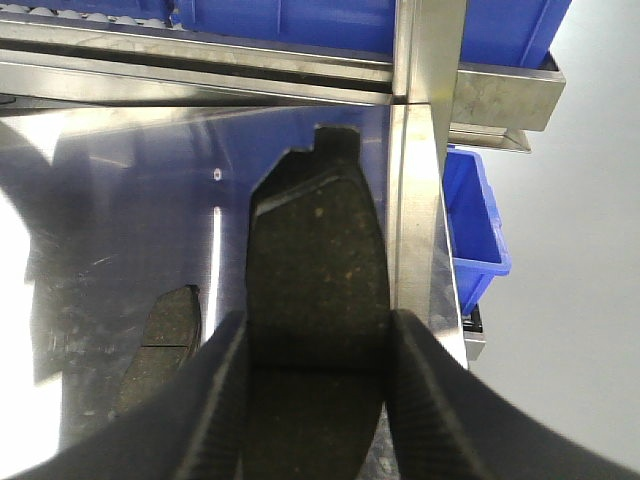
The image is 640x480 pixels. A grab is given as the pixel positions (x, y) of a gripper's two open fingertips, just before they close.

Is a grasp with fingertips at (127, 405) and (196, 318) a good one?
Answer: No

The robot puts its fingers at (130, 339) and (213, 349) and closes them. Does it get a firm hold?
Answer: Yes

